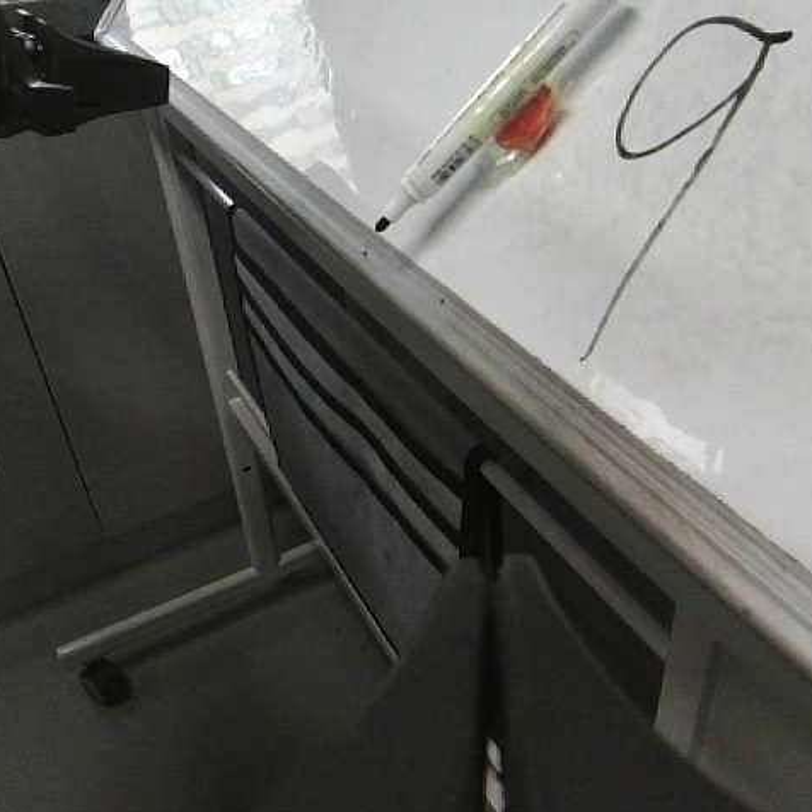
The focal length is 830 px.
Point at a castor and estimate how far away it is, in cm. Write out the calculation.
Position in the image: (103, 684)
Endpoints: (90, 661), (120, 705)
Size in the image = √((120 - 90)² + (705 - 661)²) = 53 px
True size ≈ 7.8 cm
Distance = focal length · true size / size in the image = 830 · 7.8 / 53 = 122.2 cm
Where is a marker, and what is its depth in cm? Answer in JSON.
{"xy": [498, 113], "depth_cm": 32.8}
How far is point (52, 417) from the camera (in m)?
1.131
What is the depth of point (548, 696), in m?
0.078
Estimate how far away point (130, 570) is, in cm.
138.0
